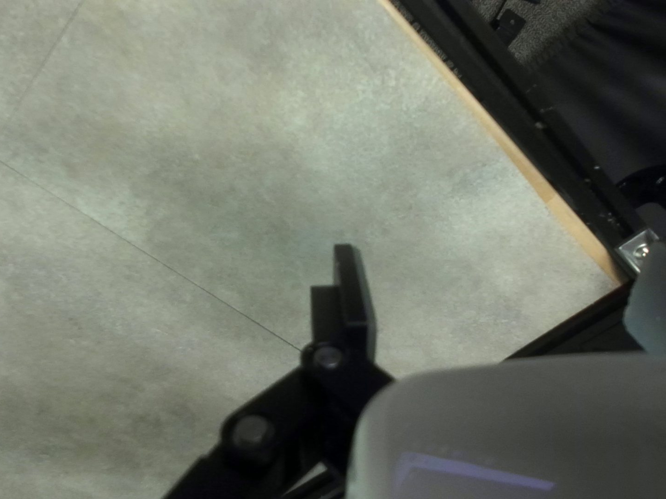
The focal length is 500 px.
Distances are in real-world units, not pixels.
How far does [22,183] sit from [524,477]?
251mm

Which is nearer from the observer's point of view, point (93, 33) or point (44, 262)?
point (93, 33)

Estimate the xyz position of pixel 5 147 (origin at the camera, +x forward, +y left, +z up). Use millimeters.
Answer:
(225, 151, 47)

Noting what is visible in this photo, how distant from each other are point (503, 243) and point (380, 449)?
21.7 centimetres

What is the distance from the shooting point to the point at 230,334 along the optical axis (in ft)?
0.98

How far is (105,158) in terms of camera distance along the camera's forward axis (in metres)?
0.23

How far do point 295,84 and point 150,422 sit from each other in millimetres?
255

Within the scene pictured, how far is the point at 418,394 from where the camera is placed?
7.8cm

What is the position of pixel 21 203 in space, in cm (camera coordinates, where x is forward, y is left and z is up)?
(24.1, 15.4, 2.3)

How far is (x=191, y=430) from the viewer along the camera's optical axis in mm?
349

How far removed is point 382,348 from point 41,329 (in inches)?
8.04

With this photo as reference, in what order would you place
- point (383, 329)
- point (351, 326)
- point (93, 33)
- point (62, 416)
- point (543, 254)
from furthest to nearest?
point (62, 416) > point (383, 329) > point (543, 254) > point (93, 33) > point (351, 326)

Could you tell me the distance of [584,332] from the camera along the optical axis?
0.970 feet

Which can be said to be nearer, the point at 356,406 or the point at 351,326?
the point at 356,406

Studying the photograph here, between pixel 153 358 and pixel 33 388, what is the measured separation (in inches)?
3.43

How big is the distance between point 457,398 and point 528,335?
0.25 meters

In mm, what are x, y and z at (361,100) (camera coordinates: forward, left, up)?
(221, -12, 66)

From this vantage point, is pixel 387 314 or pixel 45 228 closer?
pixel 45 228

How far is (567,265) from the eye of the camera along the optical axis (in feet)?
0.91

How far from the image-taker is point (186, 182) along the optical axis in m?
0.24

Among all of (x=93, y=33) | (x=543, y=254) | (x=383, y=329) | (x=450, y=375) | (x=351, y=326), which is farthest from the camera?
(x=383, y=329)

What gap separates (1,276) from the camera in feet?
0.87

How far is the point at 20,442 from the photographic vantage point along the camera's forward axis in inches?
13.72
